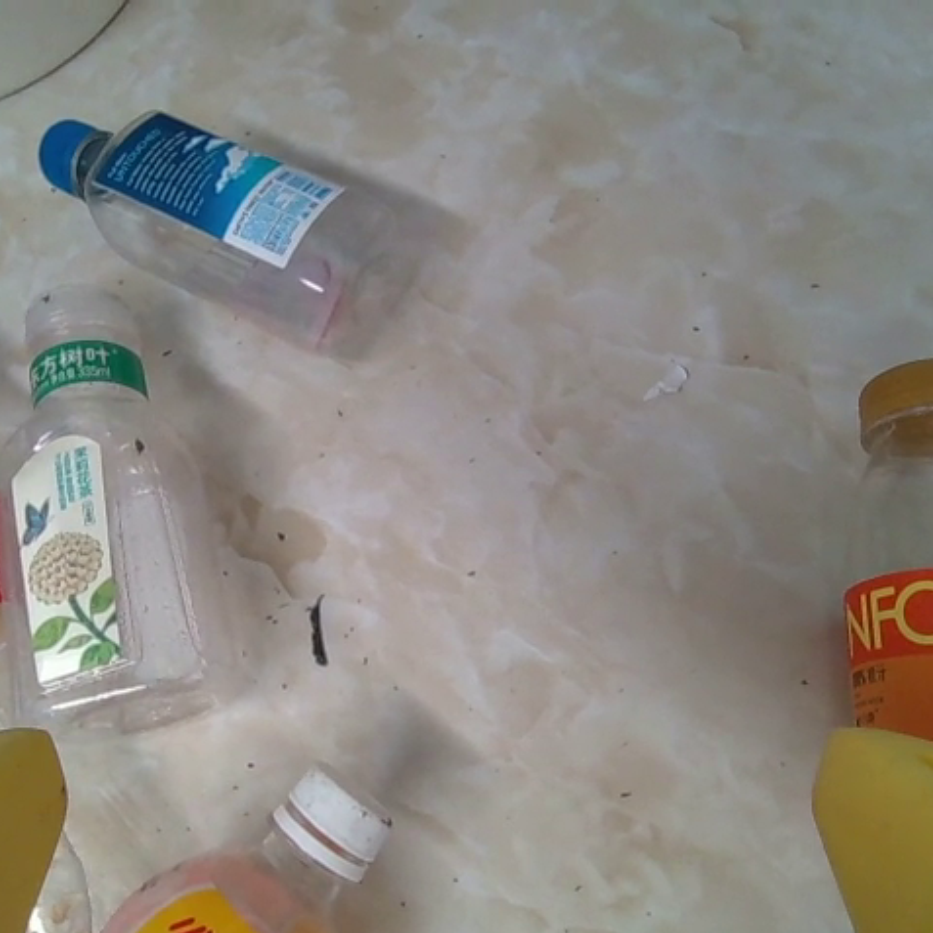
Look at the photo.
When the red-labelled bottle at pixel (926,517) and the pink bottle at pixel (272,890) are compared, the object farther from the robot's fingertips is the red-labelled bottle.
The red-labelled bottle at pixel (926,517), compared to the blue-capped bottle at pixel (261,235), appears on the right side in the image.
Gripper direction (vertical, image) to get closer to the blue-capped bottle at pixel (261,235): up.
